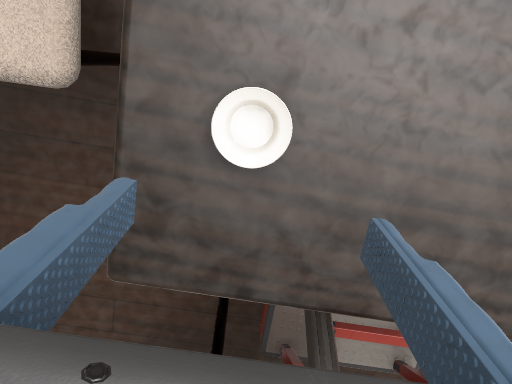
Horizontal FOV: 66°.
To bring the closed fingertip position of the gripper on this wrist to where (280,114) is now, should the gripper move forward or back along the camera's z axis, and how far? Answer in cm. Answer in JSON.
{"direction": "forward", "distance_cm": 27.8}

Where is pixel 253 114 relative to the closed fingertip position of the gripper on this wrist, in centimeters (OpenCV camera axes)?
(-0.1, -11.3, 29.3)

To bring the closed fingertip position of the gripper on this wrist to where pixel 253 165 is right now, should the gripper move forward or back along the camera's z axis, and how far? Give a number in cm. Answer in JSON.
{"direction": "forward", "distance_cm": 29.4}

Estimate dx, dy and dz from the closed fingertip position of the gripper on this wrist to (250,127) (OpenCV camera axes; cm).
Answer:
(-0.5, -9.7, 29.8)

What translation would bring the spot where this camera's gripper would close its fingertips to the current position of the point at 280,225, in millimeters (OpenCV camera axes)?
(36, 32, 344)

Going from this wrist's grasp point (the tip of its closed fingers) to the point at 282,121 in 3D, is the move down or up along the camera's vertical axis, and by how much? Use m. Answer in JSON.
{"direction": "up", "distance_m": 0.102}

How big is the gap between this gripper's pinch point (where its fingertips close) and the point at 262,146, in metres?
0.31

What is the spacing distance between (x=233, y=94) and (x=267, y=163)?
0.09 meters

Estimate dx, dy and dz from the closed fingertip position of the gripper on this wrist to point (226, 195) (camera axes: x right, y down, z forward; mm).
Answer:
(-38, -10, 331)

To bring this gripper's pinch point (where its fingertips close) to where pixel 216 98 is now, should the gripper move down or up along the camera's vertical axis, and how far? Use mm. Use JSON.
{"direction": "up", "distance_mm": 133}

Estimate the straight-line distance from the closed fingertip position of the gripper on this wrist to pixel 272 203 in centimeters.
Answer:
33.5

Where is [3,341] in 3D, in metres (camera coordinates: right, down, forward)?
(-0.044, 0.026, 0.069)

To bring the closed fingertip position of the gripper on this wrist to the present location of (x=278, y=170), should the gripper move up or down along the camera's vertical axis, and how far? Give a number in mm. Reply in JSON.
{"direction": "up", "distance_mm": 43}

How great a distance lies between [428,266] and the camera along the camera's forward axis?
157mm

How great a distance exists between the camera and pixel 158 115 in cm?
50.6

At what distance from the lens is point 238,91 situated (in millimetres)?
474

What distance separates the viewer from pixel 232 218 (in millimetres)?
549

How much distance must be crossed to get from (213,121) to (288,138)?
0.10m

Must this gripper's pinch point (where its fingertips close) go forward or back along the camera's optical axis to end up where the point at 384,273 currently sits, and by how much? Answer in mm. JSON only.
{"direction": "back", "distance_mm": 30}

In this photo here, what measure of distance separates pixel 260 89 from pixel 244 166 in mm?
96
